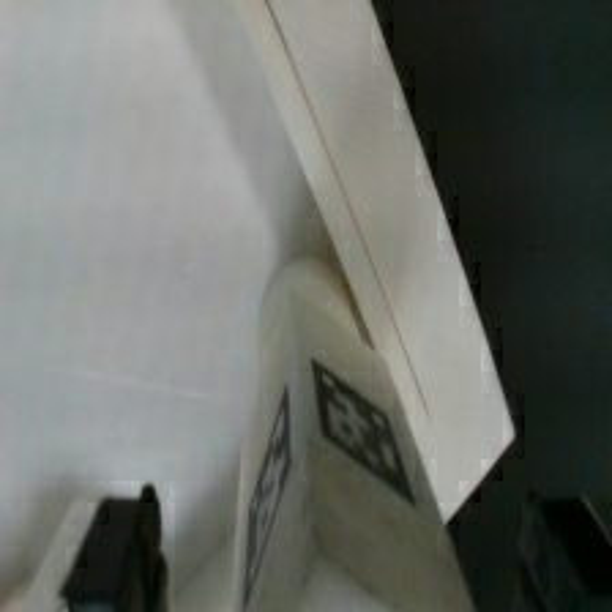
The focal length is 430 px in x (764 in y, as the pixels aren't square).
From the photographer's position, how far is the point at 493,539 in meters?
0.174

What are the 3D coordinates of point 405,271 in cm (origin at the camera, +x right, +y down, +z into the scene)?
(2.7, -0.5, 12.1)

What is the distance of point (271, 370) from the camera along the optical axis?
0.113 m

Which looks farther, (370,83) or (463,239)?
(463,239)

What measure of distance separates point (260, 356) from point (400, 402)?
47 mm

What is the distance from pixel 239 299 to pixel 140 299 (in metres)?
0.031

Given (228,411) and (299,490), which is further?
(228,411)

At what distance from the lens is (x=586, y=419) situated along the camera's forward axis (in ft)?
0.556

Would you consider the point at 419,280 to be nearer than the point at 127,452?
Yes

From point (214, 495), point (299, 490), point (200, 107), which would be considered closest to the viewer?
point (299, 490)

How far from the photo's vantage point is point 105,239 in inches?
5.32

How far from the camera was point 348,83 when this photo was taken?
11.0 cm

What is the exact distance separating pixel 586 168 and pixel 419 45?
0.218 feet

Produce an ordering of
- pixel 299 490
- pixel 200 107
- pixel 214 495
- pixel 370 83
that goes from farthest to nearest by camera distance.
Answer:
pixel 214 495
pixel 200 107
pixel 370 83
pixel 299 490

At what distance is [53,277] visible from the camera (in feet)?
0.444

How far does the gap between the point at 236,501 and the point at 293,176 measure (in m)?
0.069

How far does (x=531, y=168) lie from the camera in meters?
0.149

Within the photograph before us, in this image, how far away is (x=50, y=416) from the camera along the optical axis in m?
0.143

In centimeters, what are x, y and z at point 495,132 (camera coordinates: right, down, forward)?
(6.2, -3.2, 14.6)

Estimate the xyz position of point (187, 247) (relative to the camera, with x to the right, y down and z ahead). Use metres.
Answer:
(-0.040, -0.010, 0.138)

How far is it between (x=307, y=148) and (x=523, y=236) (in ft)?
0.285

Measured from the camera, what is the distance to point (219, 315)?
0.143 m

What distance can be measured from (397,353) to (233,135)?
2.46 inches
